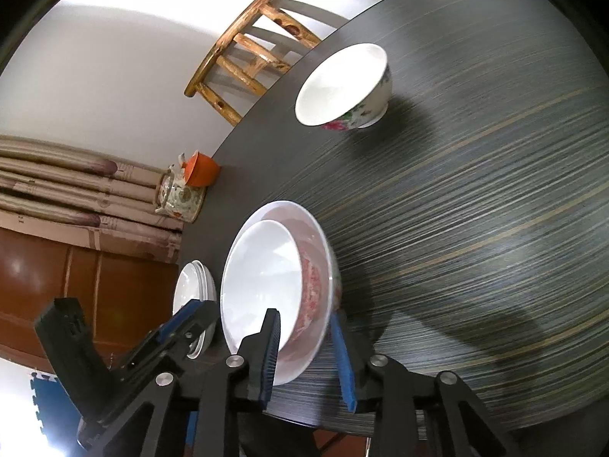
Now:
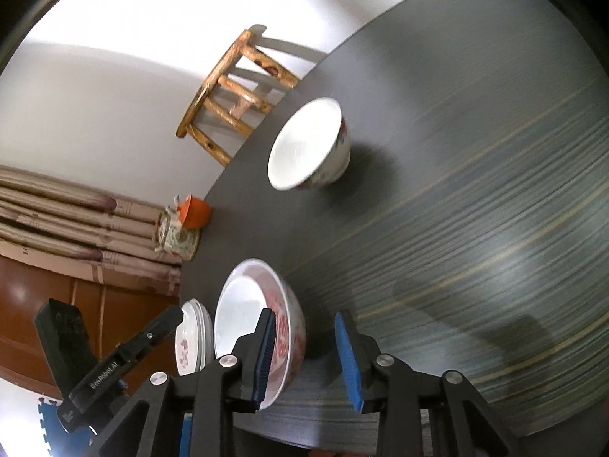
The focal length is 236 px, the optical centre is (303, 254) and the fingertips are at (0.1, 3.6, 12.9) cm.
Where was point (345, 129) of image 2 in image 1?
[389, 71]
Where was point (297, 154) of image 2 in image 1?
[329, 98]
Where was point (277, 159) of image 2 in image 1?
[305, 101]
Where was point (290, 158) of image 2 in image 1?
[321, 101]
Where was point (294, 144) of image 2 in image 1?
[325, 89]
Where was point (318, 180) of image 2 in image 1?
[357, 120]
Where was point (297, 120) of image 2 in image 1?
[329, 65]
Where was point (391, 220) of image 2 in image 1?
[421, 175]
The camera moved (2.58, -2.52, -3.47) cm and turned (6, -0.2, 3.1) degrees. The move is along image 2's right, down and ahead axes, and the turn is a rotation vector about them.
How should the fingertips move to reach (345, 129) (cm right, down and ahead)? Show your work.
Same point in image 1: (389, 71)
Lens distortion: too large to triangulate
Depth by eye ≈ 19.7 cm
Right of the camera ≈ 4.0 cm
Down from the camera ≈ -11.8 cm
Offset = (right, down, depth) − fingertips = (4.0, -11.8, 19.7) − (0.1, 3.6, 12.9) = (3.9, -15.4, 6.8) cm
Between the fingers? no
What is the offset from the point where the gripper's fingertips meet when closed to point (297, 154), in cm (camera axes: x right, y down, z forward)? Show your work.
Same point in image 1: (329, 98)
Lens distortion: too large to triangulate
Depth by eye ≈ 26.2 cm
Right of the camera ≈ -0.7 cm
Down from the camera ≈ -11.8 cm
Offset = (right, down, depth) − fingertips = (-0.7, -11.8, 26.2) − (0.1, 3.6, 12.9) = (-0.8, -15.4, 13.3) cm
Between the fingers? no
